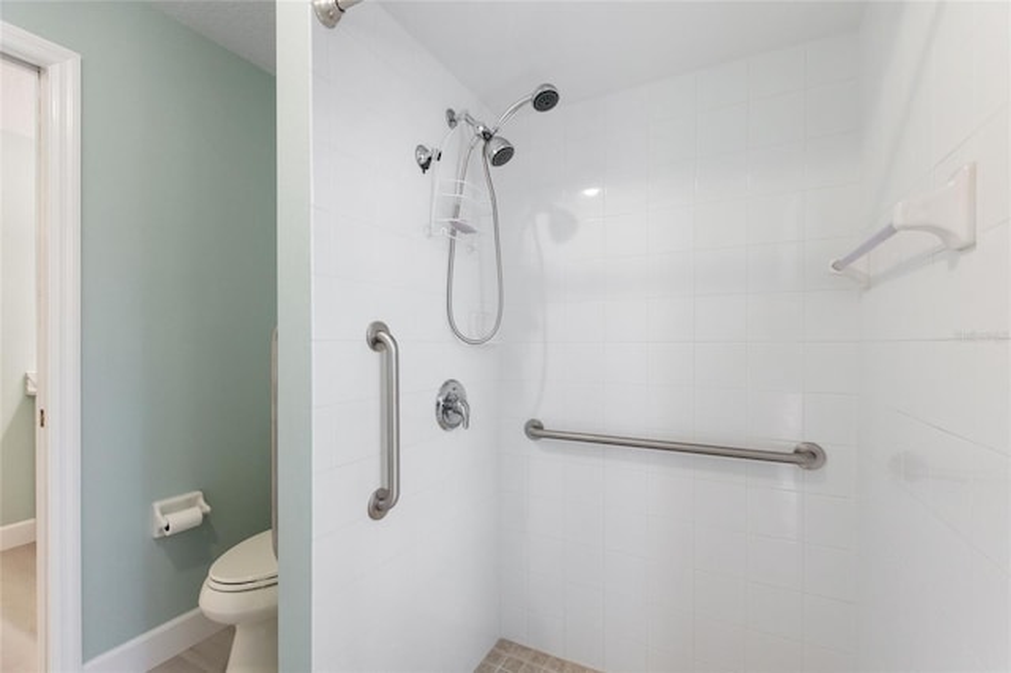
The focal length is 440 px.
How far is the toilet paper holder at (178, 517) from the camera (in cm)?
166.8
